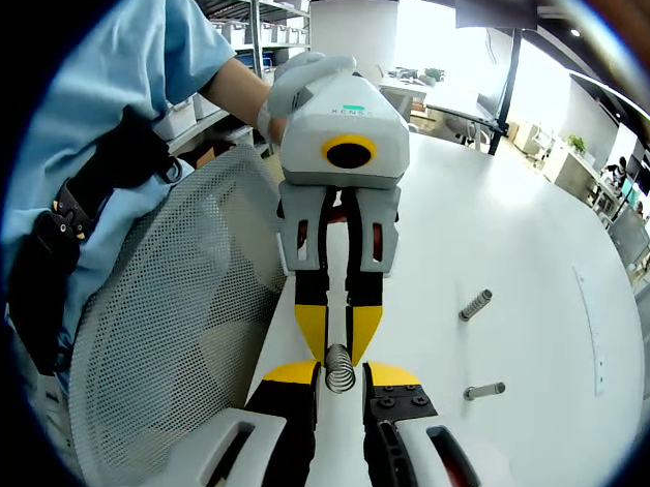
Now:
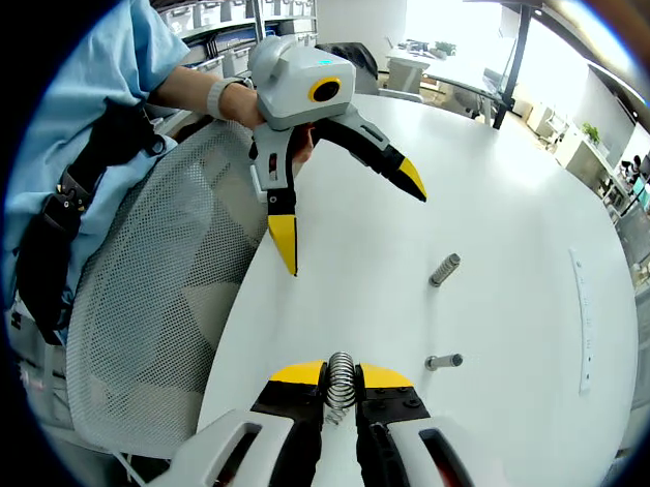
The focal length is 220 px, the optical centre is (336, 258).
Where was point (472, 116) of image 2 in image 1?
[463, 142]
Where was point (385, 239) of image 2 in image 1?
[414, 278]
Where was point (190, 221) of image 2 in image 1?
[207, 261]
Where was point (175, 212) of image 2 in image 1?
[190, 250]
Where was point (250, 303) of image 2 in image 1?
[282, 351]
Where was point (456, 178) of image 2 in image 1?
[469, 211]
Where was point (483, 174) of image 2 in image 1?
[492, 204]
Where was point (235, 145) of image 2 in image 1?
[255, 178]
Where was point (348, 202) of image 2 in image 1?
hidden
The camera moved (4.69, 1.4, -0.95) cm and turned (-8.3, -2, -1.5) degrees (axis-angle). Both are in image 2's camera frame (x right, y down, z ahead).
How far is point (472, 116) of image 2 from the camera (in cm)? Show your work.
In image 1: (463, 142)
Lens distortion: too large to triangulate
Estimated depth ≈ 187.5 cm
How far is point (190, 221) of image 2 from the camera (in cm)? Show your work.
In image 1: (207, 261)
Lens distortion: too large to triangulate
Estimated depth ≈ 23.8 cm
